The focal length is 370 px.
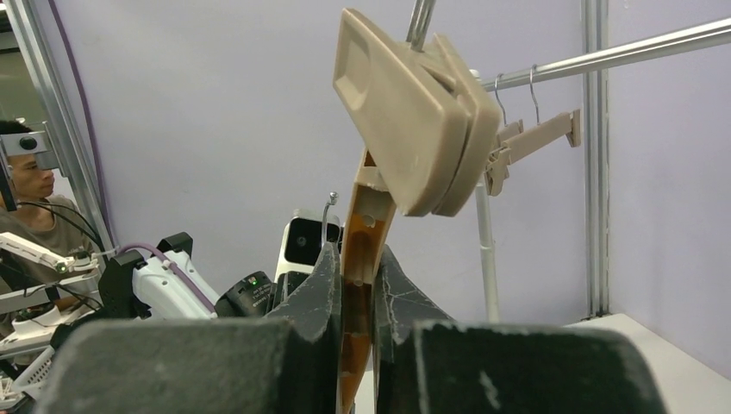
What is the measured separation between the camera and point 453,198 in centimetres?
7.5

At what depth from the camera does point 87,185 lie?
2.289 feet

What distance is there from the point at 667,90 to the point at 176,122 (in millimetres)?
884

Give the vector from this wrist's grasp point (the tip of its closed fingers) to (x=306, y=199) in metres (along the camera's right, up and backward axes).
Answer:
(-0.116, 0.034, -0.614)

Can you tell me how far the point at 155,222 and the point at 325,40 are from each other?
488mm

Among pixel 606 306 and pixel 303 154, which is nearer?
pixel 303 154

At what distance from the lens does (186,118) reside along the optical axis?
706mm

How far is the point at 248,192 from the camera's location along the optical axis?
0.75 m

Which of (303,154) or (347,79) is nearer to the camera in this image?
(347,79)

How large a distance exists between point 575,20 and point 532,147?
1.510 feet

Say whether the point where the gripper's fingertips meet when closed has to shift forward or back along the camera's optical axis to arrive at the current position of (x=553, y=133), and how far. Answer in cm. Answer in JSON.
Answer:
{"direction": "forward", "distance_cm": 35.5}

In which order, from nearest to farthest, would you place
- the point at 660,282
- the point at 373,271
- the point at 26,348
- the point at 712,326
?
the point at 373,271
the point at 712,326
the point at 660,282
the point at 26,348

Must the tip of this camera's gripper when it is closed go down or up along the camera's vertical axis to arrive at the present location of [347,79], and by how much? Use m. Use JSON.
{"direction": "up", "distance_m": 0.056}

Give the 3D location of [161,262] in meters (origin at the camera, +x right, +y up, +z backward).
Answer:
(-0.242, -0.065, -0.445)

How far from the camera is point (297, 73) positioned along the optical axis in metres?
0.71

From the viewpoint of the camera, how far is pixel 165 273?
43.3cm

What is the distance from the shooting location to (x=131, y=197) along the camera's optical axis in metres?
0.73

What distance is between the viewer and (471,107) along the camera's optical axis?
70 mm

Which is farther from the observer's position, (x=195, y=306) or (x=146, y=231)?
(x=146, y=231)

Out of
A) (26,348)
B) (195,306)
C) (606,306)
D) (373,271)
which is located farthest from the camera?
(26,348)

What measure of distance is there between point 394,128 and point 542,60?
2.648 feet

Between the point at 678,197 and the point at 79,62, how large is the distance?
1096mm

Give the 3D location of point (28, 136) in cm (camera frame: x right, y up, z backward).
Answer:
(-58.6, 12.5, -64.7)

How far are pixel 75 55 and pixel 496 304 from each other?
2.923 ft

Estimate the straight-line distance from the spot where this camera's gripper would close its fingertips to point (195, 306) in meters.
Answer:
0.34

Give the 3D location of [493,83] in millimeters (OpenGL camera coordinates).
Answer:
(188, 181, -539)

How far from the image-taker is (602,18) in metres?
0.71
